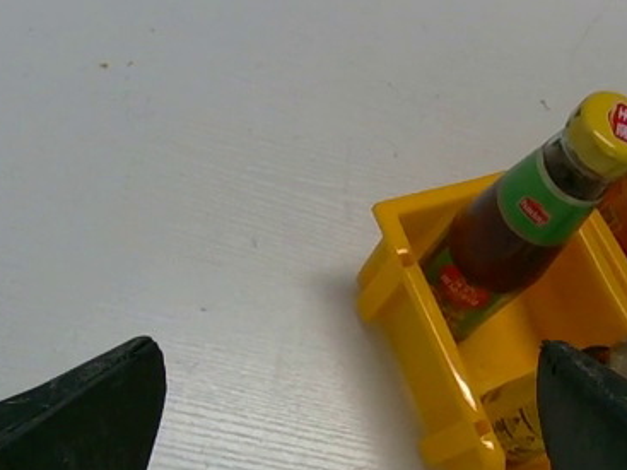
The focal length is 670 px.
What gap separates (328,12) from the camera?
50.6cm

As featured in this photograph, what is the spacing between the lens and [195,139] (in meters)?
0.432

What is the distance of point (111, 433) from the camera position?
12.2 cm

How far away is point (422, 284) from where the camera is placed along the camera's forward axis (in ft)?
1.074

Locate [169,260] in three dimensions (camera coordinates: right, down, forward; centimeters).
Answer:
(-8.1, 1.5, 39.1)

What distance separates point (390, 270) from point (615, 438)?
0.249 meters

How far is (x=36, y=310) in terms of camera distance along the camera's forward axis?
364 mm

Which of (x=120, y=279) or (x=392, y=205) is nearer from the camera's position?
(x=392, y=205)

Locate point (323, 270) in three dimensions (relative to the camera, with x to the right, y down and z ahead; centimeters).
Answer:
(0.7, 2.2, 40.7)

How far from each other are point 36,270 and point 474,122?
0.307 meters

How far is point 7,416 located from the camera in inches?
3.94

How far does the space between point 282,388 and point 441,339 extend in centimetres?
10.1

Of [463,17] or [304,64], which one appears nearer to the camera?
[304,64]

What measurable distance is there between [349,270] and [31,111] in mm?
212

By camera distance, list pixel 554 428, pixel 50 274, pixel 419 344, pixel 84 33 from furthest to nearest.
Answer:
pixel 84 33, pixel 50 274, pixel 419 344, pixel 554 428

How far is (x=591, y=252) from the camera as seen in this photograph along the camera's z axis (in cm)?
35.9

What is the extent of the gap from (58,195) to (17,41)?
4.45 inches

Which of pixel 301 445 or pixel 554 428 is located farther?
pixel 301 445

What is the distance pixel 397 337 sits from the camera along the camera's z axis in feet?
1.225

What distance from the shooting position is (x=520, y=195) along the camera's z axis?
282mm

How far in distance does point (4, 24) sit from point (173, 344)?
23.5 centimetres

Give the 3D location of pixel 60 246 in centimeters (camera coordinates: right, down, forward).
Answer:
(-13.8, 0.7, 38.2)

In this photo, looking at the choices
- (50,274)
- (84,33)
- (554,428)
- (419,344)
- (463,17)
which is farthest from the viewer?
(463,17)
